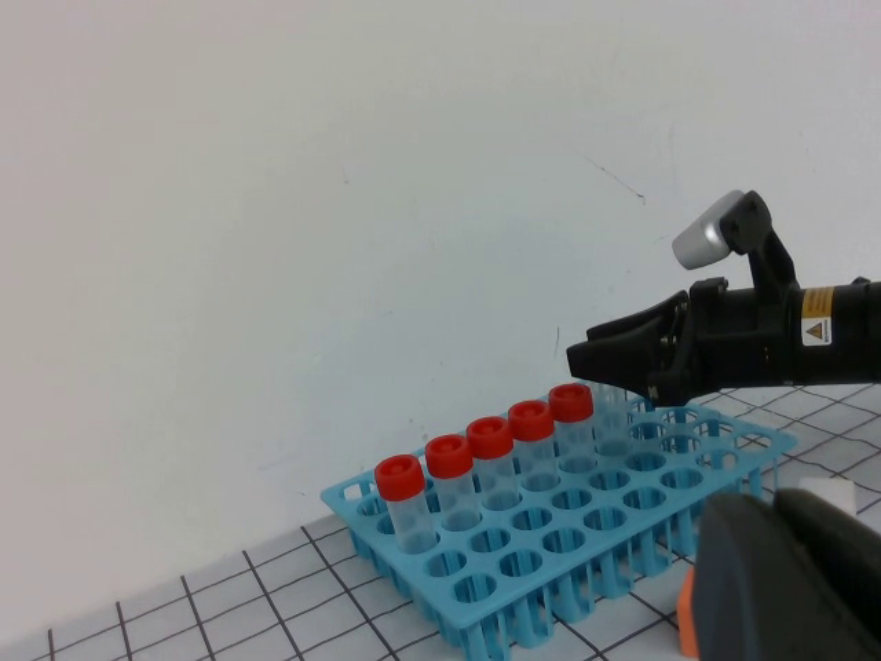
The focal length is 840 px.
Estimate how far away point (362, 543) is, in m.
0.621
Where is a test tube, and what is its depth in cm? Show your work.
Pixel: (399, 474)
Edges: (392, 456), (423, 550)
Span in pixels = √((423 − 392)² + (550 − 456)²) = 99 px
Physical span ≈ 6.4 cm
Depth = focal length × physical span / span in pixels = 840 × 6.4 / 99 = 54.3 cm
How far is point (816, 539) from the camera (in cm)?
9.6
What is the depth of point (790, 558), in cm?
9.1
